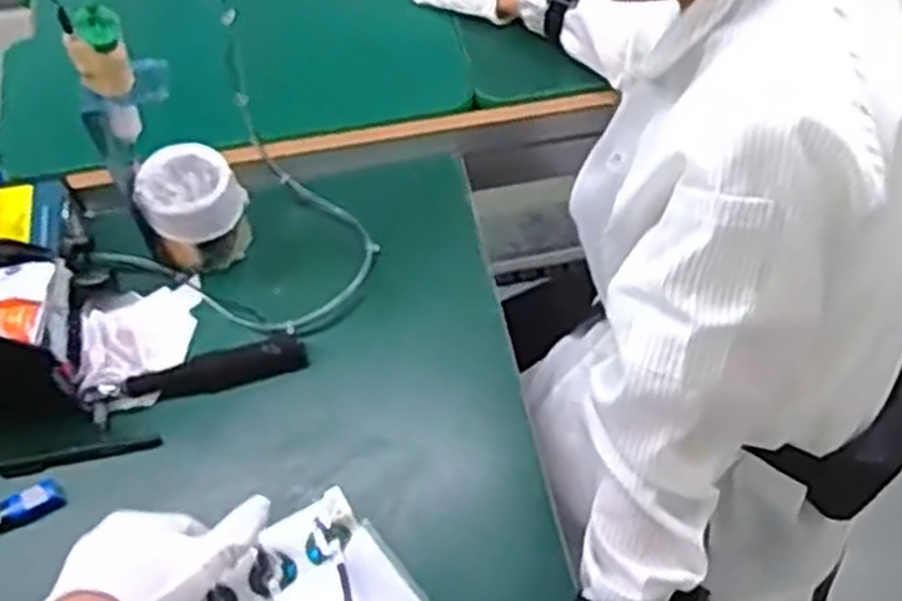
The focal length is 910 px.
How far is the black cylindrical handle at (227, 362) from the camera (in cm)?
87.3
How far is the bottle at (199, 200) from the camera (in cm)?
92.5
